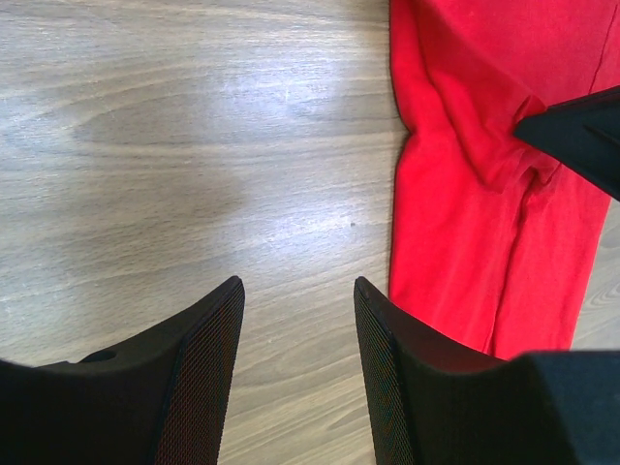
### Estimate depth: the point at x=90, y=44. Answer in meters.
about 0.147 m

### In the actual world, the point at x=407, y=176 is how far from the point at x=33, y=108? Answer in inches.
about 7.3 in

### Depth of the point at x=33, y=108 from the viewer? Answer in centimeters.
about 14.5 cm

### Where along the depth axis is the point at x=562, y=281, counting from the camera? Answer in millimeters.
about 341 mm

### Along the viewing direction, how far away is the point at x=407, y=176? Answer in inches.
about 9.1 in

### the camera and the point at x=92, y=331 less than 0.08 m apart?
no

